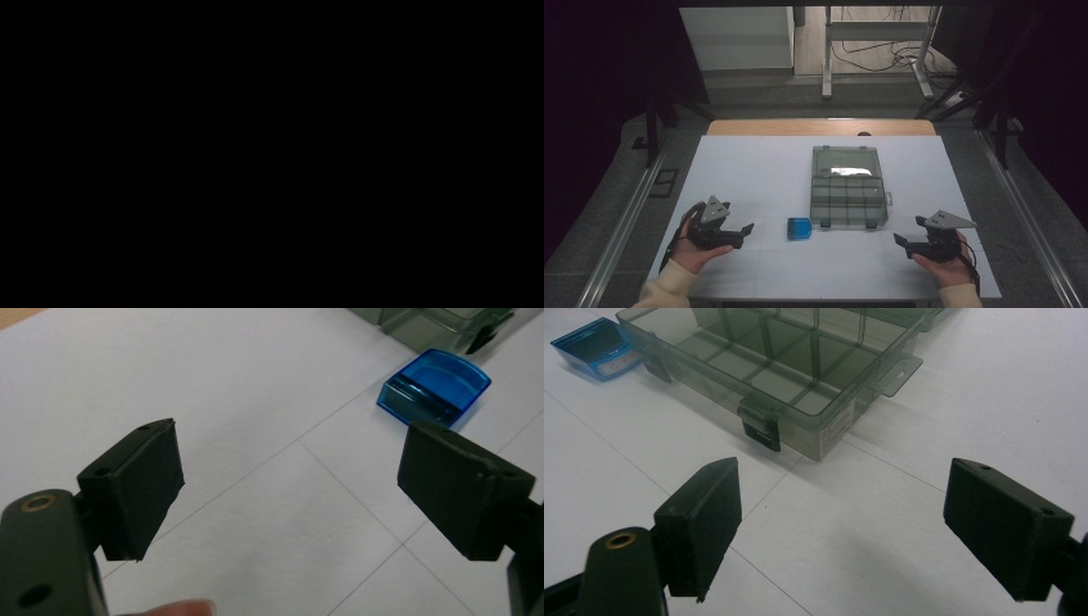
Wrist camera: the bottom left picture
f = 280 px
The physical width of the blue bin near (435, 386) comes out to 62mm.
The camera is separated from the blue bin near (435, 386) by 193mm.
